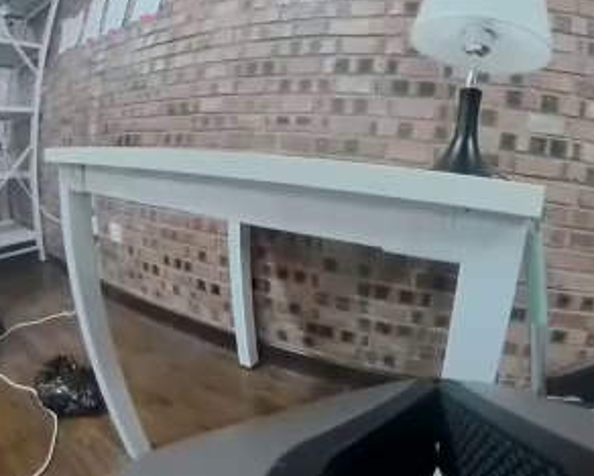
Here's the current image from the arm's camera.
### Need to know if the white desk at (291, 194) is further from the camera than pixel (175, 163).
no

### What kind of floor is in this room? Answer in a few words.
Dark brown wood-look floor

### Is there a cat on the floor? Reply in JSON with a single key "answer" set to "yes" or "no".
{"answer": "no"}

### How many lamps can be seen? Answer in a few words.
One lamp

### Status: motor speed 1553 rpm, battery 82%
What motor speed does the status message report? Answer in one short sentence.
The motor speed is 1553 rpm.

